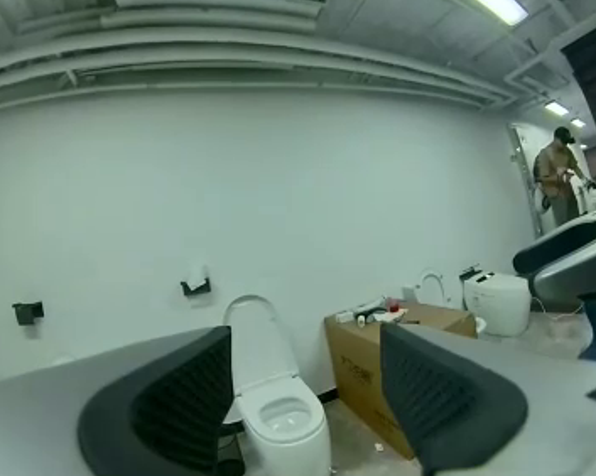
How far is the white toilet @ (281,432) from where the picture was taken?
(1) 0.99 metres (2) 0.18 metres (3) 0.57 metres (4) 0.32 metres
(1)
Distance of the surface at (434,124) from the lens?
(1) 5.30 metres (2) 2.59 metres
(2)
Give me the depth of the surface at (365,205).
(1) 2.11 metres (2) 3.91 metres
(1)
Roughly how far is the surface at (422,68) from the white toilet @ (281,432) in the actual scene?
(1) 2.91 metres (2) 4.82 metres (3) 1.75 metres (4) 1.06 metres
(1)
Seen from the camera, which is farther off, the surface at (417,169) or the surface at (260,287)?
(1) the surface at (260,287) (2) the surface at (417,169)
(2)
